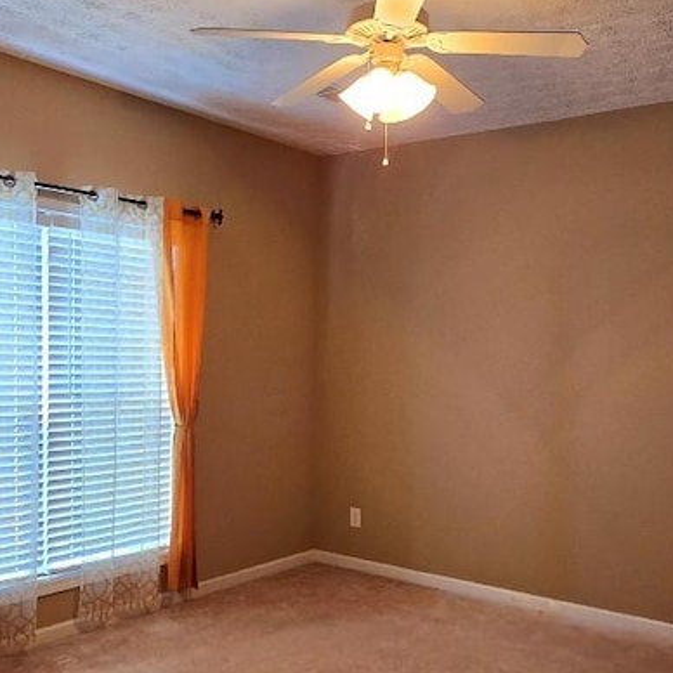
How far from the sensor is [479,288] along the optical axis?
190 inches

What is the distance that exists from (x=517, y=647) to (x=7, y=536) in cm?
236

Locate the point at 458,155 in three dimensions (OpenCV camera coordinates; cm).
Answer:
(70, -102, 493)

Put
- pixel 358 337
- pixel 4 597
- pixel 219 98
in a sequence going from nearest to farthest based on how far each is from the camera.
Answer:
1. pixel 4 597
2. pixel 219 98
3. pixel 358 337

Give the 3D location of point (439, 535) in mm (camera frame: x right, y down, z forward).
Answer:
(604, 1161, 4926)

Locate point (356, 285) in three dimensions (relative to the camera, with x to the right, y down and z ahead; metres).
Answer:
(0.13, -0.31, 5.36)

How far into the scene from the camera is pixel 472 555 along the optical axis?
4793 mm

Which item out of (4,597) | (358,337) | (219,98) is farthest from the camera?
(358,337)

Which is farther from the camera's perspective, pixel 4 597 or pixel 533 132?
pixel 533 132

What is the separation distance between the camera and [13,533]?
3.75 metres

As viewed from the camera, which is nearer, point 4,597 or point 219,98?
point 4,597

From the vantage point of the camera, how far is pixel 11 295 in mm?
3788

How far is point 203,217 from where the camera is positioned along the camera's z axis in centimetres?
461

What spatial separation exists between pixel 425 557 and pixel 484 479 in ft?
2.06

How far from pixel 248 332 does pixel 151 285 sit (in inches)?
31.9

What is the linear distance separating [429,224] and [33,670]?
312cm

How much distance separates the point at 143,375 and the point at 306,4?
2.03 meters

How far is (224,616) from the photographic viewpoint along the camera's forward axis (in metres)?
4.33

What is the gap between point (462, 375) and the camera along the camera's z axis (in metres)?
4.88

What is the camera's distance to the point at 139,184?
442 centimetres

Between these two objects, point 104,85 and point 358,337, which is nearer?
point 104,85

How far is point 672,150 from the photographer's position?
4206 mm

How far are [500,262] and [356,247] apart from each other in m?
1.01
